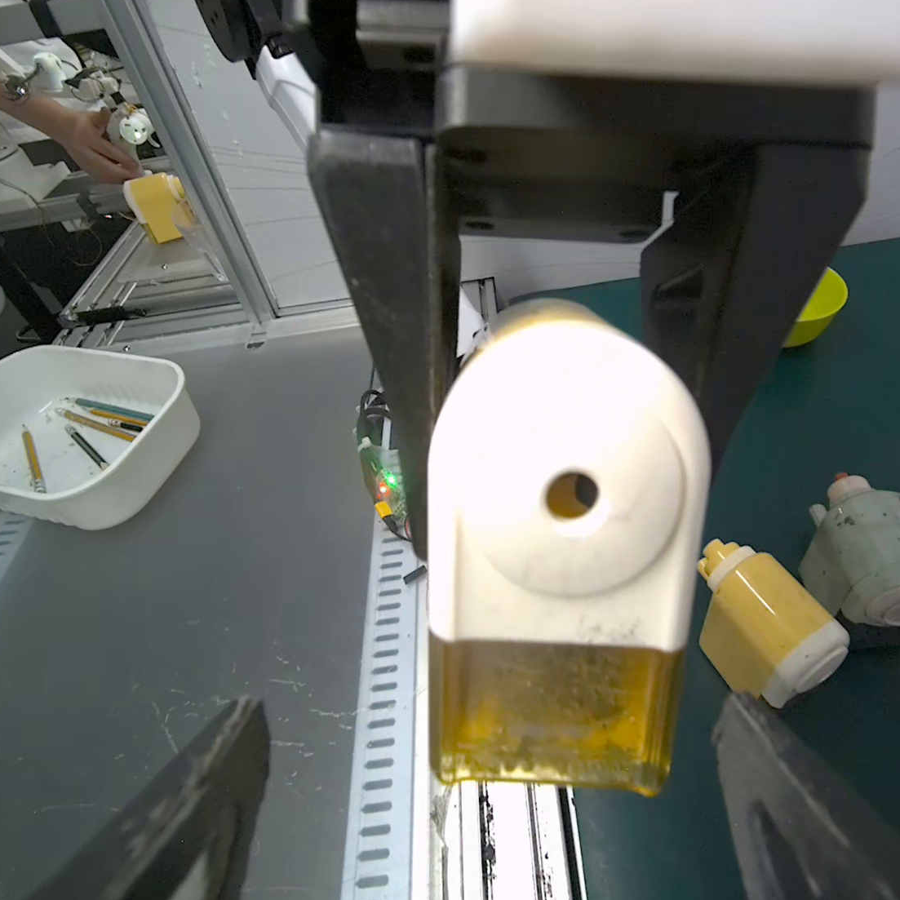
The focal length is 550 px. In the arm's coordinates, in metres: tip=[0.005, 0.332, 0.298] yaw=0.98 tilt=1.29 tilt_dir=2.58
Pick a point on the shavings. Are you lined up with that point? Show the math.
Shavings: at (530, 674)
Spot straight below the gripper: (491, 737)
Error right in the image ≈ 0.008 m
Error up in the image ≈ 0.006 m
Image right, in the arm's axes = (cos(yaw), sin(yaw)) = (cos(0.98), sin(0.98)) = (0.557, 0.830)
Image up, in the arm's axes = (-sin(yaw), cos(yaw)) = (-0.830, 0.557)
Move = error right · image right + error up · image up = 0.008 · (0.557, 0.830) + 0.006 · (-0.830, 0.557) = (-0.001, 0.010) m
Target = tip + move = (0.005, 0.332) + (-0.001, 0.010) = (0.004, 0.342) m
Distance to move = √((-0.001)² + 0.010²) = 0.010 m
Lined up (within 0.02 m)? 0.010 < 0.02, so yes
